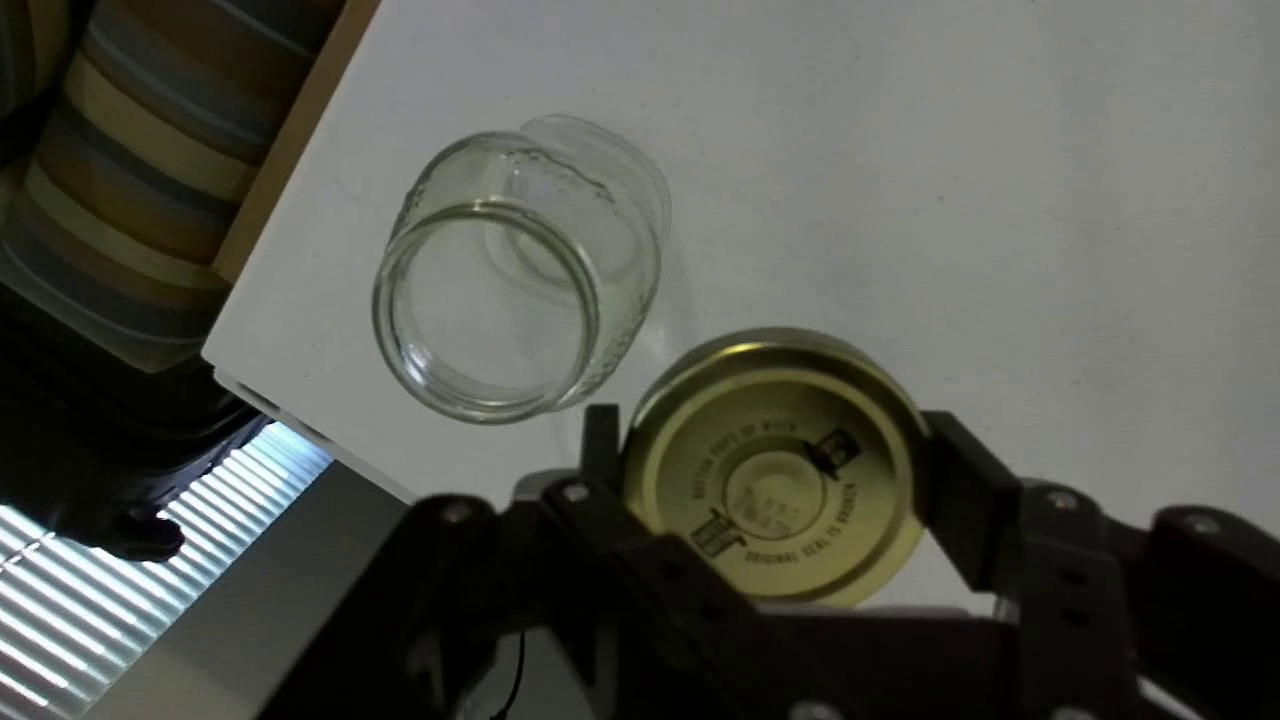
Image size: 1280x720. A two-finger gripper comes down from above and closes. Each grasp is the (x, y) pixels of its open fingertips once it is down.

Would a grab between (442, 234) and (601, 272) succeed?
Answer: No

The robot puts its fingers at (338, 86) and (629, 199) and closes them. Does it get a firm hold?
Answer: No

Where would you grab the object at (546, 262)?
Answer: [[402, 165], [626, 396]]

